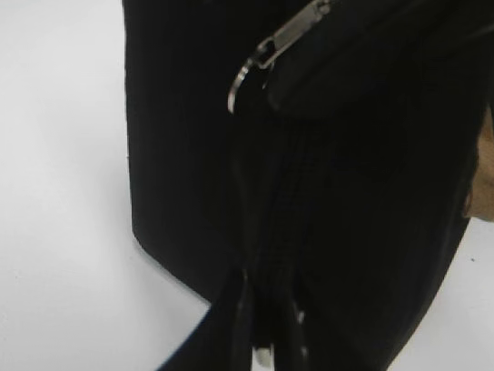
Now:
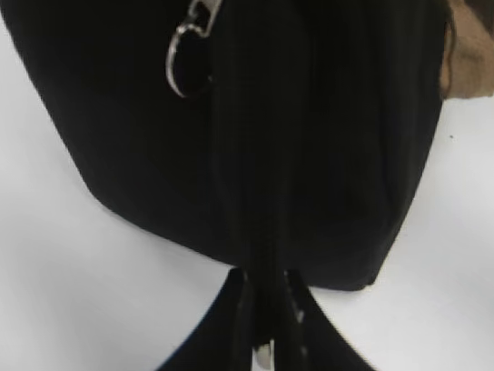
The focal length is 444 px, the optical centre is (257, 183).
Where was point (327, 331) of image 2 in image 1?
on the gripper
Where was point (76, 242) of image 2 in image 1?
[108, 274]
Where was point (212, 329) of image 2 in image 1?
on the gripper
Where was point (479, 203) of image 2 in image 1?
[491, 328]
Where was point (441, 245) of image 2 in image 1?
[451, 361]
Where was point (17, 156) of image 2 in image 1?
[74, 183]
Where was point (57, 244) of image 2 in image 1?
[91, 272]
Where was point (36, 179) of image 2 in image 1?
[86, 207]
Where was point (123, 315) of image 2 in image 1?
[136, 356]
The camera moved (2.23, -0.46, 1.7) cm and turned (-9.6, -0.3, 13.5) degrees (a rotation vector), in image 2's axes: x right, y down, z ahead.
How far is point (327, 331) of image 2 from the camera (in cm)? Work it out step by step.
Same point in image 1: it moves with the camera, so can't triangulate
Estimated depth ≈ 8.7 cm
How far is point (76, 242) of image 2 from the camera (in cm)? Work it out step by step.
Same point in image 1: (108, 274)
Lens distortion: small
Without the rotation = (108, 274) rotated by (9.6, 0.3, -13.5) degrees = (130, 230)
Shift in x = 130 - 76 = 54 px
Pixels from centre = 130 - 257 = -127 px
Depth = (focal length × move right - pixels from centre × move ahead) / shift = (444 × 2.23 - (-127) × 1.7) / 54 = (990.12 - (-215.9)) / 54 = 1206.02 / 54 = 22.3 cm
